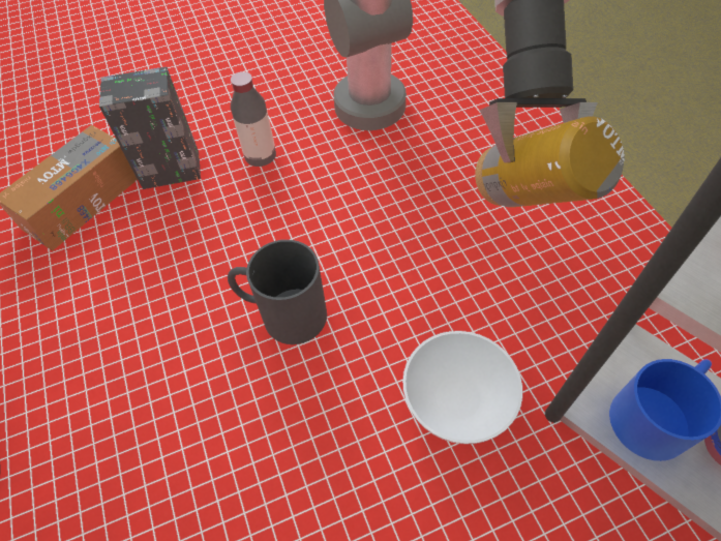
- How long would a straight line from the box at (x=150, y=126) to the jar at (x=554, y=166) be?
[A] 11 inches [B] 5 inches [C] 47 inches [D] 22 inches
- [D]
- In this image, which is closer: the box at (x=150, y=126) or the jar at (x=554, y=166)?
[A] the jar [B] the box
- [A]
- What's the depth of the mug at (x=280, y=279) in this frame?
[A] 42 inches [B] 29 inches
- [B]
